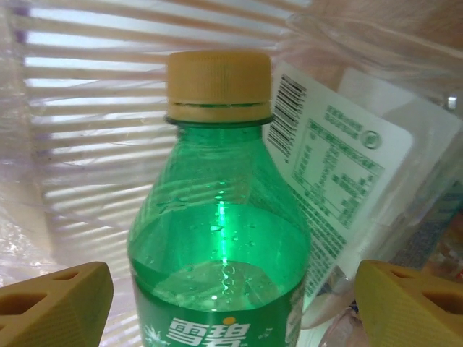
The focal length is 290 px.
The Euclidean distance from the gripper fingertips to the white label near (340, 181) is 4.6 cm.
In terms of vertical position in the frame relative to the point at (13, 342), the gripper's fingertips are further up.
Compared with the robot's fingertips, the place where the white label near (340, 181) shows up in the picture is higher.
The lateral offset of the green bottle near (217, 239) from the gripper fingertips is 0.5 cm to the left.
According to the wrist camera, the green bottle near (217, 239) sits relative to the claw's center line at 2.1 cm up.
